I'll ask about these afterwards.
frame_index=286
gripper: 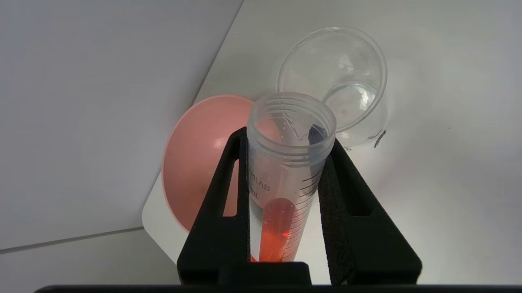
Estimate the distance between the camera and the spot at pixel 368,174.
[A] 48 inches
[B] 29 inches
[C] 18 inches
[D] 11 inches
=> [D]
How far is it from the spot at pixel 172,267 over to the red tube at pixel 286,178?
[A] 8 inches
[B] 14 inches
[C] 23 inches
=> [C]
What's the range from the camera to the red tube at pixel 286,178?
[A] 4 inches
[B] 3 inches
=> [A]
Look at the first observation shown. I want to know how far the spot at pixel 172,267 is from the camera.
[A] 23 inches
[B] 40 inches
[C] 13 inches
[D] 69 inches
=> [A]
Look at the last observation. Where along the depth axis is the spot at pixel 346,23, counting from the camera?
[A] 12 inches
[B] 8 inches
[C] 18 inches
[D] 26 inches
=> [A]
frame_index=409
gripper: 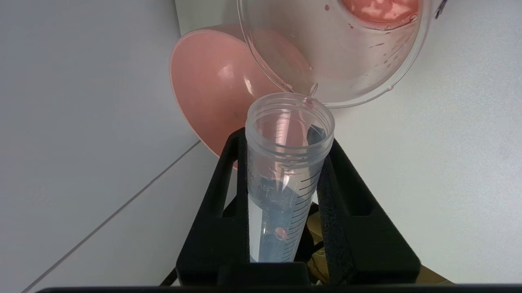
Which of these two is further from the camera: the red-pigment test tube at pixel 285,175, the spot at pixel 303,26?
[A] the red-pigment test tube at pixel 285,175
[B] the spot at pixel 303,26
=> [B]
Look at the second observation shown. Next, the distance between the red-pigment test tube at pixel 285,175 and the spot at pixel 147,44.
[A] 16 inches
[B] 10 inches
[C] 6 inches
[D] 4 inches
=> [B]
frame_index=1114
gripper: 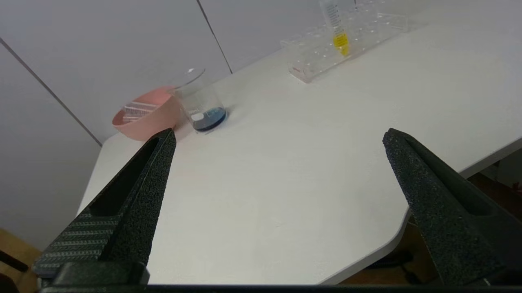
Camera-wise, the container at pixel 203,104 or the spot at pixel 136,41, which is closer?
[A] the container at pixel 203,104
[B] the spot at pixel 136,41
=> [A]
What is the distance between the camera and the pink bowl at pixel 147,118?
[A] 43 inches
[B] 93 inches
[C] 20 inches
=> [C]
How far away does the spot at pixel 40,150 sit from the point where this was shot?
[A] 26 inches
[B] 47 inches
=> [A]
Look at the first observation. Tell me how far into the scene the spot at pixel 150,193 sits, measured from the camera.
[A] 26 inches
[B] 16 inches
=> [B]
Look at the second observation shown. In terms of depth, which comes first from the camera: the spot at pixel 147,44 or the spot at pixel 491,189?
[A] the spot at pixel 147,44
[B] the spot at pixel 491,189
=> [B]
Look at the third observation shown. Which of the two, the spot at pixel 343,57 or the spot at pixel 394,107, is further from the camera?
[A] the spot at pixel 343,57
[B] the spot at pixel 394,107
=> [A]
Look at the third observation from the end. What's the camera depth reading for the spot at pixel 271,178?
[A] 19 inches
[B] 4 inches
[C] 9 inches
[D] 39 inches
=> [B]
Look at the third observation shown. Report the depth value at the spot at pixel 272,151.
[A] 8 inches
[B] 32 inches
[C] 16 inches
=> [C]
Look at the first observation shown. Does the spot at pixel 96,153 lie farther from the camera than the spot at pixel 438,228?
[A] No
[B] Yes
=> [B]
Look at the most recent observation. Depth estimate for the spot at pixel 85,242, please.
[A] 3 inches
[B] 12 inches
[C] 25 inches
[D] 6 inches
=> [A]
